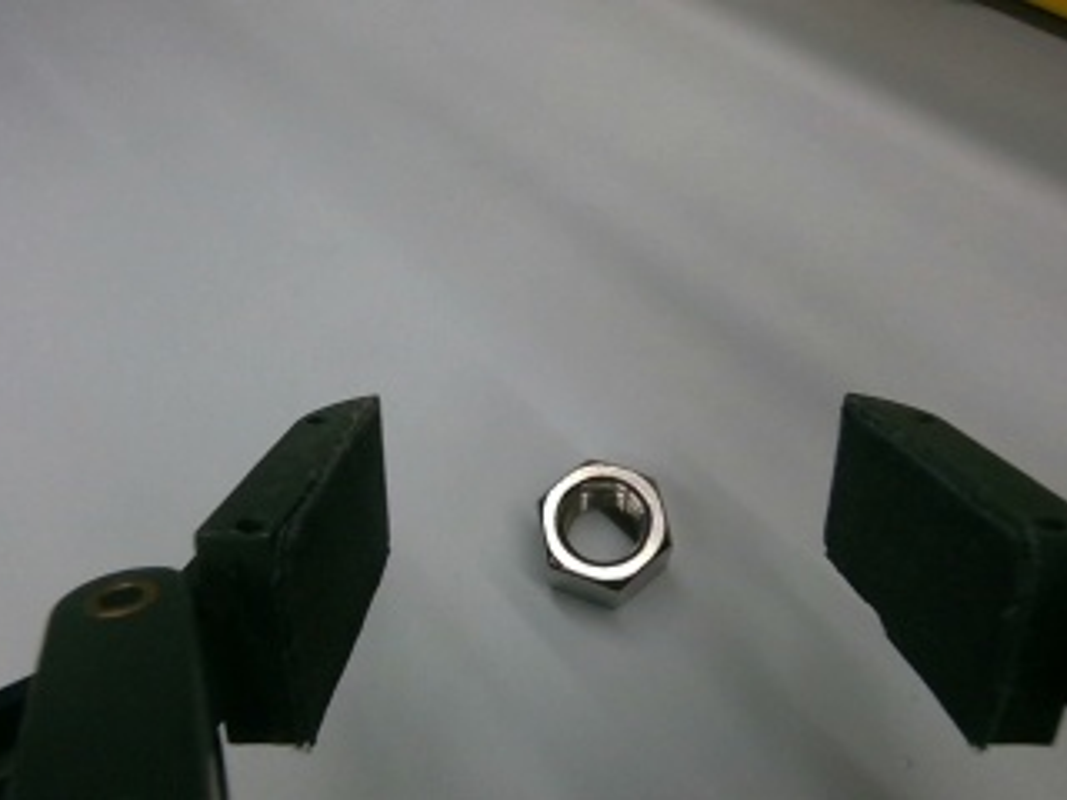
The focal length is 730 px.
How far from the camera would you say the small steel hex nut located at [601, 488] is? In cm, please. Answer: It's roughly 12.7 cm from the lens.
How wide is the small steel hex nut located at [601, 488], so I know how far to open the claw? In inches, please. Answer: I'd put it at 0.8 in.
